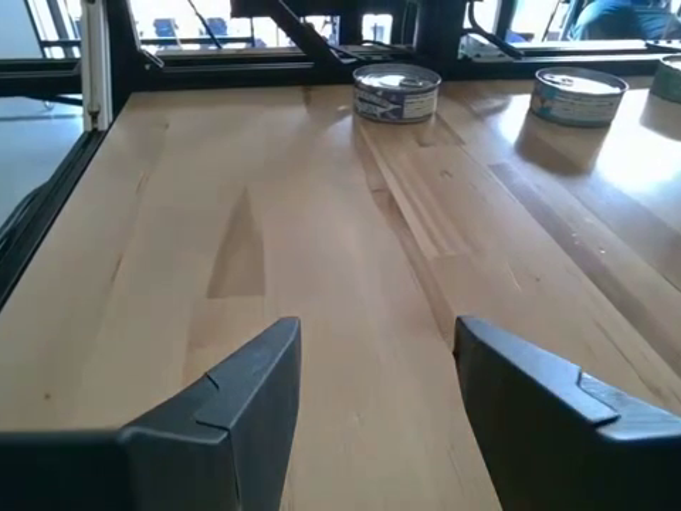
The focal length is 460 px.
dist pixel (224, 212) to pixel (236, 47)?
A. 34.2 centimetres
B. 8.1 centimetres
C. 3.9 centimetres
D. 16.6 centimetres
A.
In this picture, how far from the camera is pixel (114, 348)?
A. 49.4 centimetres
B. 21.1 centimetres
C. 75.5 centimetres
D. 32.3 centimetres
B.
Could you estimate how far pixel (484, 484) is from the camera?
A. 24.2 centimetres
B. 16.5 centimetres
B.
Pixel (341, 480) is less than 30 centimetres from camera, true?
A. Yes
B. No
A.
